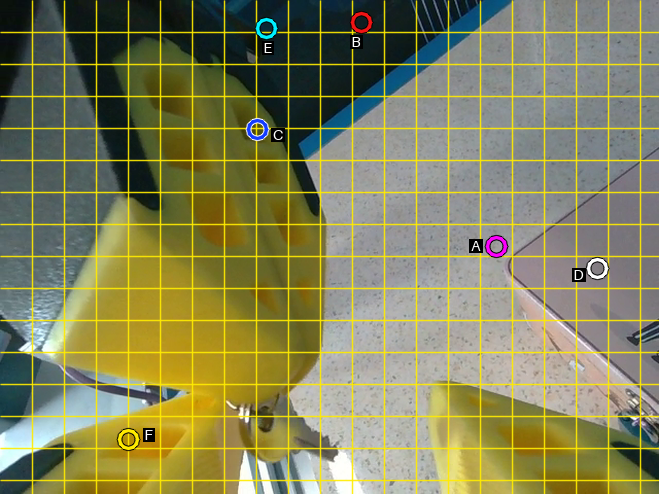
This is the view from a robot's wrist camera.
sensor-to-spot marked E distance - 63.4 cm
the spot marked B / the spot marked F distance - 74.6 cm
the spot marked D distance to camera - 26.4 cm
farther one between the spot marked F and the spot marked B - The spot marked B
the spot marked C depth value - 8.7 cm
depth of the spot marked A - 41.0 cm
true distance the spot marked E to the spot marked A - 49.5 cm
